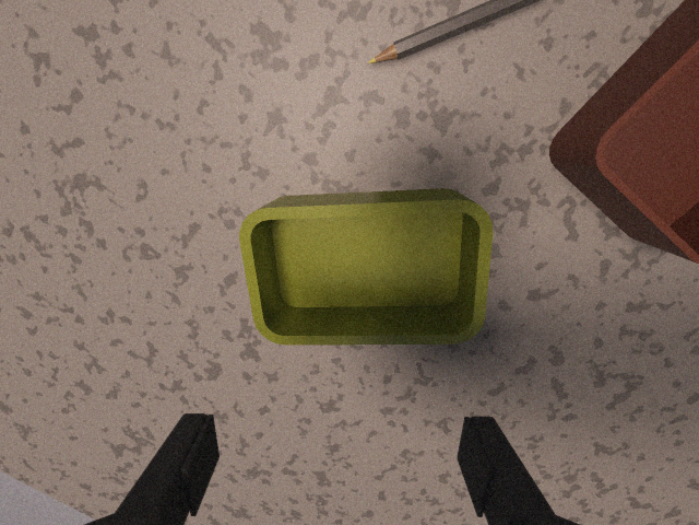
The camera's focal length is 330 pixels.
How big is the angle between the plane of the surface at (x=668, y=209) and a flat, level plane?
0 deg
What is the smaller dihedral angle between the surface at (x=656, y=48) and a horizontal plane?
90 deg
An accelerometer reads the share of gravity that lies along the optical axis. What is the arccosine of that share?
21 deg
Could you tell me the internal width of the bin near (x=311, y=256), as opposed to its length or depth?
6.1 cm
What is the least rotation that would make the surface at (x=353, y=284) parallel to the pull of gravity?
90 deg
